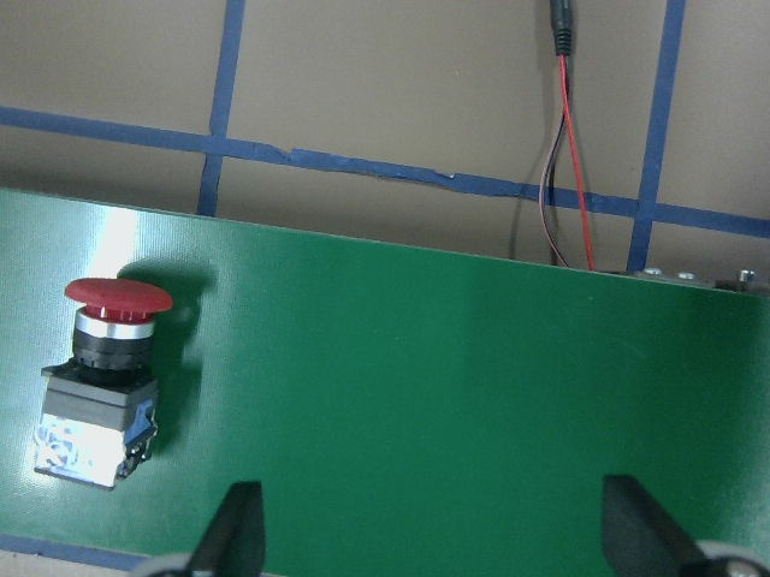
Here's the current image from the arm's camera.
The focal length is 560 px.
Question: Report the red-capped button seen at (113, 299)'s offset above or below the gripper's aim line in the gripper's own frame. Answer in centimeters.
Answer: up 4.7 cm

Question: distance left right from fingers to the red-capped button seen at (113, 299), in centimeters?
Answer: left 11.7 cm

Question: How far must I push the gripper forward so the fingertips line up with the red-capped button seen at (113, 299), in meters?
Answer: approximately 0.059 m

